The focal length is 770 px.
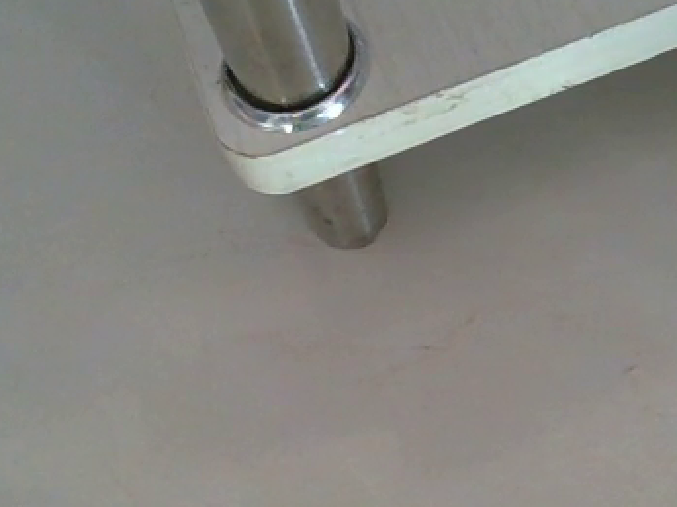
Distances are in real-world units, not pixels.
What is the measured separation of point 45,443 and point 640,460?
0.155 m

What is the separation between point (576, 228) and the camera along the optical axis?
207 mm

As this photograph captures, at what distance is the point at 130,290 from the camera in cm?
22.4

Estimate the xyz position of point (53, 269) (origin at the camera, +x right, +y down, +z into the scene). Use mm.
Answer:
(-83, 5, 231)

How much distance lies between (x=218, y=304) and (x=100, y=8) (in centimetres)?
11.9

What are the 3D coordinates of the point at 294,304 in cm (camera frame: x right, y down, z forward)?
(-1.2, 1.4, 21.3)

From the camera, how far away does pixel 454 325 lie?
0.661 feet

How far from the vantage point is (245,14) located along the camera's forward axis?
136mm

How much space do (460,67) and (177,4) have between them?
2.66 inches

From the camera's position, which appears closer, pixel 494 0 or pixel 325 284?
pixel 494 0

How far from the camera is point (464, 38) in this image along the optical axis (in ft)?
0.525

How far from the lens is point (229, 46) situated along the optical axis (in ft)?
0.481

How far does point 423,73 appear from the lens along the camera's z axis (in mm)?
158

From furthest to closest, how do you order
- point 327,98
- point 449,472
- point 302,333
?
point 302,333 → point 449,472 → point 327,98

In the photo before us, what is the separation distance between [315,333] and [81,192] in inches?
3.48

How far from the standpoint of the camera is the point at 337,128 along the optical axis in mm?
157

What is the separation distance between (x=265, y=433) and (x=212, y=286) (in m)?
0.046

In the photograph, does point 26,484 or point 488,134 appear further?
point 488,134

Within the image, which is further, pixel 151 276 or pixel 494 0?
pixel 151 276

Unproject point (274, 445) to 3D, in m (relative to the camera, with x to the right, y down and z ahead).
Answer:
(-0.016, 0.050, 0.197)

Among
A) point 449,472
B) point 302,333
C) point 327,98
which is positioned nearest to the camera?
point 327,98

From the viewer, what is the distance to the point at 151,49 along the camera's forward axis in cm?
26.0

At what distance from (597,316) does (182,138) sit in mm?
134
